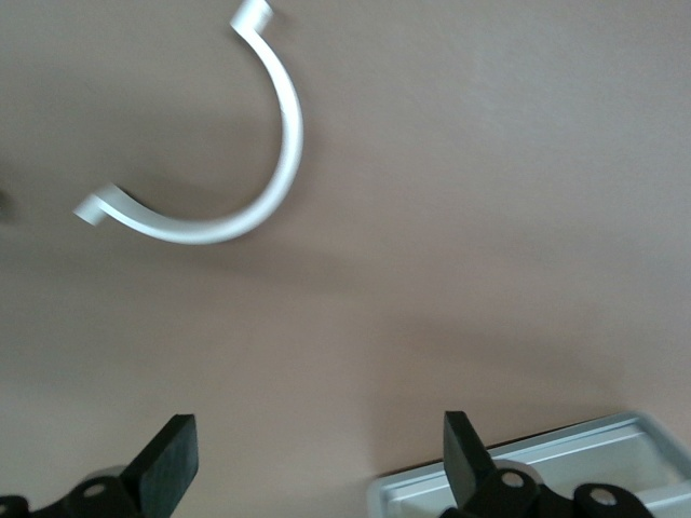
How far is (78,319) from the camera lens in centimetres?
35.0

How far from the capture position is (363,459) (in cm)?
42.5

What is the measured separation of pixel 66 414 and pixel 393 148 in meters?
0.38

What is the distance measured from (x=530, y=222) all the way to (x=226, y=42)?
262 mm

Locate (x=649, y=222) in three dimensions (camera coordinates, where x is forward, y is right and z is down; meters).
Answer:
(0.341, 0.247, -0.034)

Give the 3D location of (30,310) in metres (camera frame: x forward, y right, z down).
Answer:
(0.344, -0.264, 0.039)

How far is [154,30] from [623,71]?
1.065 feet

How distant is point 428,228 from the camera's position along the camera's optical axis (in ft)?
1.09

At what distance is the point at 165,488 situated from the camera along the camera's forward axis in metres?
0.12

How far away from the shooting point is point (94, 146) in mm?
298

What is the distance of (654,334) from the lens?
0.38 meters

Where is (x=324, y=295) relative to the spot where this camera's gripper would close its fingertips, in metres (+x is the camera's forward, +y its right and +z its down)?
(0.188, -0.010, -0.036)

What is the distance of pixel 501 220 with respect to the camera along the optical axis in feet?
1.10

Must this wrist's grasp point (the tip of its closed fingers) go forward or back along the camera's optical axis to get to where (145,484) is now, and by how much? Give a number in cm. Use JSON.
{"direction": "back", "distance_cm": 5.0}

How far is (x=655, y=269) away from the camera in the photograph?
1.172ft

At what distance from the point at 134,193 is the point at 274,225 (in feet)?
0.35

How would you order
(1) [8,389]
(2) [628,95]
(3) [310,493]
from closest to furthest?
(2) [628,95] < (1) [8,389] < (3) [310,493]

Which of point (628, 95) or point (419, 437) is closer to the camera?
point (628, 95)

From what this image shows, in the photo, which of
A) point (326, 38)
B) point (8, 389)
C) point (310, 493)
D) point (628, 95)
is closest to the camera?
point (326, 38)

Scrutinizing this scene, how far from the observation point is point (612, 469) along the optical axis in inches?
15.70

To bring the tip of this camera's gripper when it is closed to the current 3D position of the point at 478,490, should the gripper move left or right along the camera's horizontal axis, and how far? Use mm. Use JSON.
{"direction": "right", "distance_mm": 42}

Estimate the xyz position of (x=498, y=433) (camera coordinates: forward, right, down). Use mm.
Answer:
(421, 151, 172)

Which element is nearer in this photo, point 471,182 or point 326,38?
point 326,38

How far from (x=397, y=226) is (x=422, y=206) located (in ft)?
0.08

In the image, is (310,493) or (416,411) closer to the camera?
(416,411)

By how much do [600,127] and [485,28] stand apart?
116mm

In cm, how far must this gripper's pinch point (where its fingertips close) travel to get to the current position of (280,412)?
25.3
